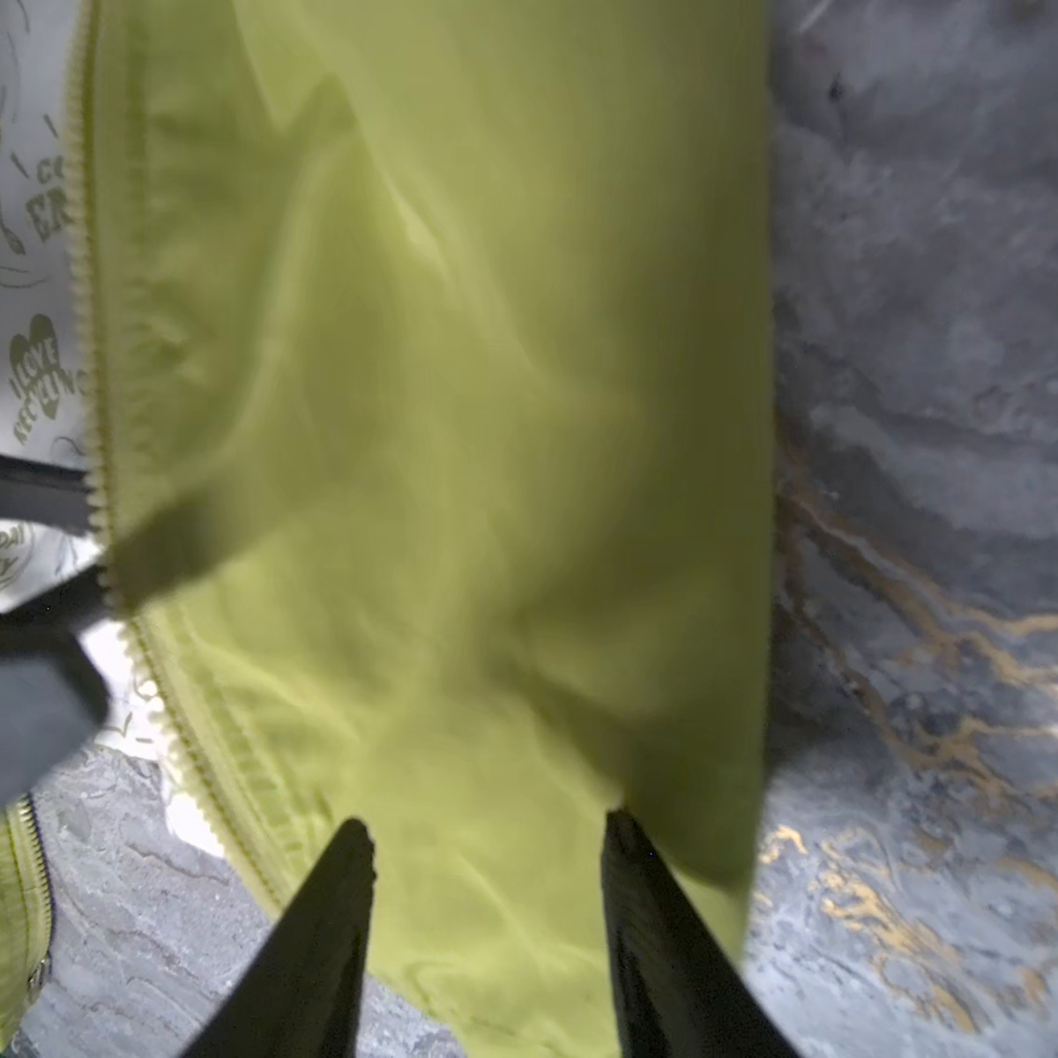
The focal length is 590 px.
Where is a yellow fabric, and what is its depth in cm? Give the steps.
Pixel: (426, 336)
Edges: (111, 531), (770, 521)
Size in pixels = sqrt((770 - 111)^2 + (531 - 521)^2) = 659 px
Actual size ≈ 11.5 cm
Distance = focal length * actual size / size in pixels = 590 * 11.5 / 659 = 10.3 cm
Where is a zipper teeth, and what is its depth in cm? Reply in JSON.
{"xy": [244, 865], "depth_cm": 13.7}
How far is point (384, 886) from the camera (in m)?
0.14
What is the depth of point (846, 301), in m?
0.09
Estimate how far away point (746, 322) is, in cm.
9.2
